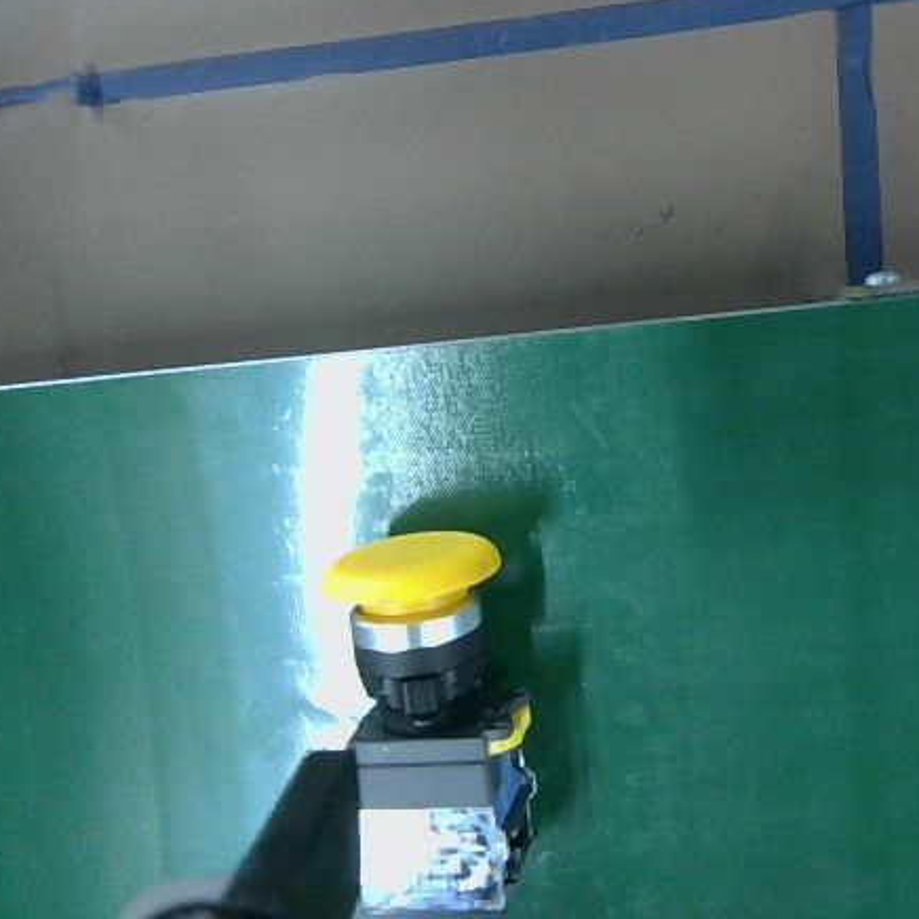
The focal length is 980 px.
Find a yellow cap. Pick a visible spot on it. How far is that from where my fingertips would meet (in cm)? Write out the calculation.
Where the fingertips would meet: pixel (651, 766), depth ~ 16.0 cm
Yellow cap: pixel (414, 572), depth ~ 21.3 cm
Ahead = object depth - fingertip depth = 21.3 - 16.0 = 5.3 cm
Right of the fingertips ~ -4.8 cm
Down from the fingertips ~ -2.3 cm
Straight-line distance = sqrt(ahead**2 + right**2 + down**2) = sqrt(5.3**2 + (-4.8)**2 + (-2.3)**2) = 7.5 cm
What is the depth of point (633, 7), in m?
0.283
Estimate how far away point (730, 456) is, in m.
0.222
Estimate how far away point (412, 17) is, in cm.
29.4
